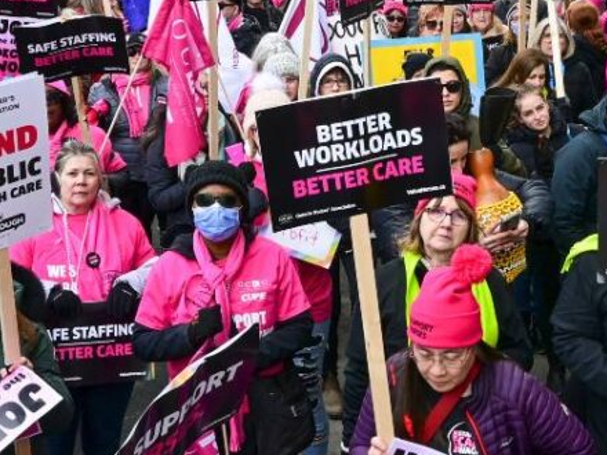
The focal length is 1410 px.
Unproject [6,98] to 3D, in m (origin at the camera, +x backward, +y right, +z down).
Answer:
(-4.69, -0.96, -0.42)

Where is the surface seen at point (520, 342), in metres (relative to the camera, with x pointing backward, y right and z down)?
(-5.22, 0.81, 0.43)

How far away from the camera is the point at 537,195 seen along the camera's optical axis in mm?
6635

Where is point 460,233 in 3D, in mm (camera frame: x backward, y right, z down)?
(-5242, 583, 23)

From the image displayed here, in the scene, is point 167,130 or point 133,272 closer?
point 133,272

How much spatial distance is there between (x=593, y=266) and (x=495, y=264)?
1321 millimetres

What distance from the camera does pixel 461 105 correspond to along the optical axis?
7363mm

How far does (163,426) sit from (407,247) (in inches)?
79.0

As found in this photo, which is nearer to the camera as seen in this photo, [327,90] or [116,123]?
[327,90]

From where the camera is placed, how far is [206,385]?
376 cm

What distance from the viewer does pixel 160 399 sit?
3.53 meters

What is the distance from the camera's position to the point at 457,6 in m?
11.0

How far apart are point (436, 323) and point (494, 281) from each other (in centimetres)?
118

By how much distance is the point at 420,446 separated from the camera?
414 centimetres

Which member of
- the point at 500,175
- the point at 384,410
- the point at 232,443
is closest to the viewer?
the point at 384,410

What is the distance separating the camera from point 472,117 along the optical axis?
6.95m

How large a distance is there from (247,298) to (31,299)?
81cm

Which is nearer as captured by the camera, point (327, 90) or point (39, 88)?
point (39, 88)

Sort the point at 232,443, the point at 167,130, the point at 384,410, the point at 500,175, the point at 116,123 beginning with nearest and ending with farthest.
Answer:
the point at 384,410
the point at 232,443
the point at 500,175
the point at 167,130
the point at 116,123

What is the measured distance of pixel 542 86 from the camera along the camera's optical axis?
27.8 ft

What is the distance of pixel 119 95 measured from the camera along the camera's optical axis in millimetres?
9865

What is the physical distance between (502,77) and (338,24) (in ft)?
8.18

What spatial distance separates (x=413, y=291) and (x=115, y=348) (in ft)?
4.24
